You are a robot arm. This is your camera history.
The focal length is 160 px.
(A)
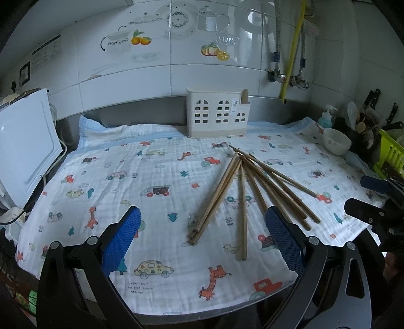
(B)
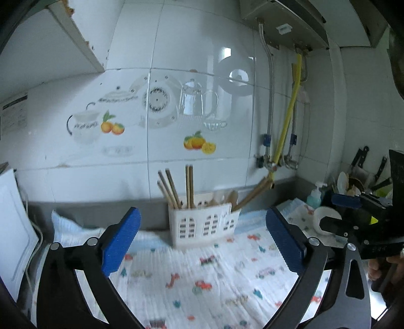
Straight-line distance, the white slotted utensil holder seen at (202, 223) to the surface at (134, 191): 0.207 m.
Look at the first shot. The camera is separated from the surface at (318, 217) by 0.218 m.
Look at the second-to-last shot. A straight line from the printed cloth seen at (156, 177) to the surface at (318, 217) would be 0.331 m long.
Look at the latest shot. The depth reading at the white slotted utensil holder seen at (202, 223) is 0.364 m.
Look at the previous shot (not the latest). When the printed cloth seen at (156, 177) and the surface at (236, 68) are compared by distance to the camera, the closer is the printed cloth seen at (156, 177).
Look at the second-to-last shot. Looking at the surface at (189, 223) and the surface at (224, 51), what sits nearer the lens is the surface at (189, 223).
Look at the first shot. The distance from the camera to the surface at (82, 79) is 0.347 m.
